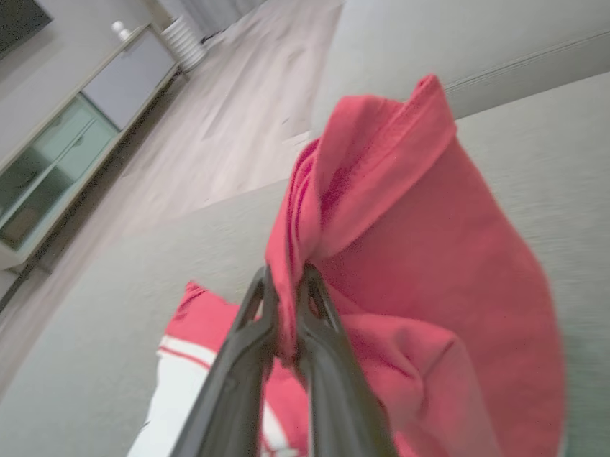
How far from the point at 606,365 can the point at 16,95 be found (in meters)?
2.814

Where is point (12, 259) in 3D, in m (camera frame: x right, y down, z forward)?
(-1.484, 0.152, 1.672)

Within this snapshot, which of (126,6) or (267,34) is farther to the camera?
(126,6)

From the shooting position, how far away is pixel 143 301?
396 mm

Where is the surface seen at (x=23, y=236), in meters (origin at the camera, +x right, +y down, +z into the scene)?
(-1.486, 0.037, 1.752)

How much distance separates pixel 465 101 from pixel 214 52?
314.1cm

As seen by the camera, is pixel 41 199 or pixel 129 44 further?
pixel 129 44

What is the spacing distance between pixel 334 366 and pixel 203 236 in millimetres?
387

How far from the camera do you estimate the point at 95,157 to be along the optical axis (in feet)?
6.836

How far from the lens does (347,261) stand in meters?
0.116

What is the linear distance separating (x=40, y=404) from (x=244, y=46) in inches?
109.33

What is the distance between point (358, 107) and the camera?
10.5 centimetres

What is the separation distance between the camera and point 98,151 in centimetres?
209.9

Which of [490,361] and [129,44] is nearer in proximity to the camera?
[490,361]

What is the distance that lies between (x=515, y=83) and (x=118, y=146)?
280.9cm

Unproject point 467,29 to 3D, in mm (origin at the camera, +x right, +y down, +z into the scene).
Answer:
(203, -251, 463)

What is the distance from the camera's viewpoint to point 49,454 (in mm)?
317

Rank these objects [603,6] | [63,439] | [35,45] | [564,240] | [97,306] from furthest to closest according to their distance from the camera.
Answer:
[35,45]
[97,306]
[603,6]
[63,439]
[564,240]

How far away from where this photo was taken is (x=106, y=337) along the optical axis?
393mm

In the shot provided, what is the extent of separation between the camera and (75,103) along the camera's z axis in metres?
2.032

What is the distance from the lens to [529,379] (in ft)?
0.425

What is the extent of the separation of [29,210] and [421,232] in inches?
89.09

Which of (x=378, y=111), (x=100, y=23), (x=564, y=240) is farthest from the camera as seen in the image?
(x=100, y=23)
